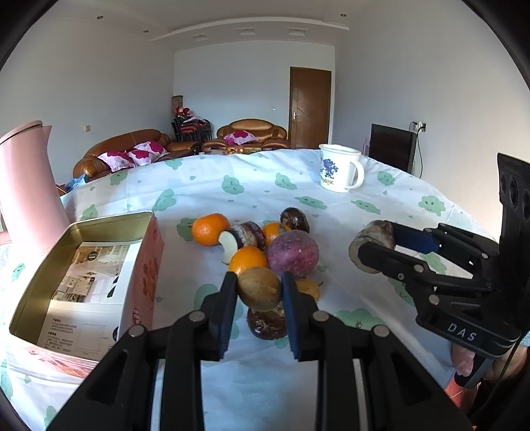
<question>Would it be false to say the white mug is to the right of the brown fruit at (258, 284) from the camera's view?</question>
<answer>no</answer>
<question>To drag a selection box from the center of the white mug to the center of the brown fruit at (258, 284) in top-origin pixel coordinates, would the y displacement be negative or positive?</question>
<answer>positive</answer>
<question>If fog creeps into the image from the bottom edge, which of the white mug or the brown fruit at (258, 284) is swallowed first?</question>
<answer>the brown fruit</answer>
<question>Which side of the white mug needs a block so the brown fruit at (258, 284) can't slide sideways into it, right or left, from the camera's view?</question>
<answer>left</answer>
